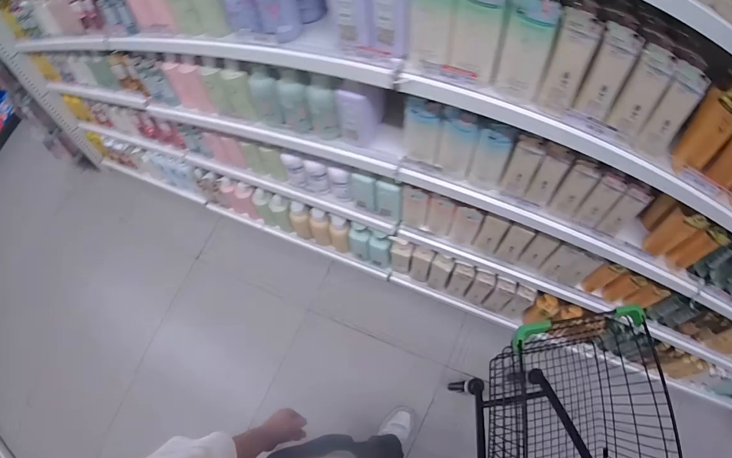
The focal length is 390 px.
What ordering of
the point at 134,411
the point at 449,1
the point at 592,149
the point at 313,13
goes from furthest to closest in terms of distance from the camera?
the point at 134,411 → the point at 313,13 → the point at 592,149 → the point at 449,1

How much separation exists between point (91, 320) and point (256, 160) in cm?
124.1

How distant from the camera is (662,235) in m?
0.807

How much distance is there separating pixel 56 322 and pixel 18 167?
1.318m

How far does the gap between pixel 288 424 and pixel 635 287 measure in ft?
3.306

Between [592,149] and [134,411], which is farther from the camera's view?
[134,411]

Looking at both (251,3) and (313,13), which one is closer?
(251,3)

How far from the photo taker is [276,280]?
166.7cm

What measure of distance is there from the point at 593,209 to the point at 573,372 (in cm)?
50.1

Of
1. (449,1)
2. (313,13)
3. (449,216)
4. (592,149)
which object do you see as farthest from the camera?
(449,216)

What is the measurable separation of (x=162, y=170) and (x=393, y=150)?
1.236 meters

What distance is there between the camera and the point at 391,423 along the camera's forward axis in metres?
1.293

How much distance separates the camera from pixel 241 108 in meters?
1.017

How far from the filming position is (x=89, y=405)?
4.704 feet

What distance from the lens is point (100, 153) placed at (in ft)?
6.285

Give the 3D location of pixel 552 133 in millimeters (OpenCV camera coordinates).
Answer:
(357, -183, 668)

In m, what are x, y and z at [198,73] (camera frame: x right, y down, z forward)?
(-0.460, -0.445, 0.962)

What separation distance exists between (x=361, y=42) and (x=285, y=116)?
14.37 inches

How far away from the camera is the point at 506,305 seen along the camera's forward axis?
1.297 metres

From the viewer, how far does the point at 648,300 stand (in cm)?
96.9

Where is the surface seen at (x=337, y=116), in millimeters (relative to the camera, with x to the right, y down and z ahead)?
(-66, -273, 913)

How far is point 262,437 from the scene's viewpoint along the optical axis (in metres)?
0.570
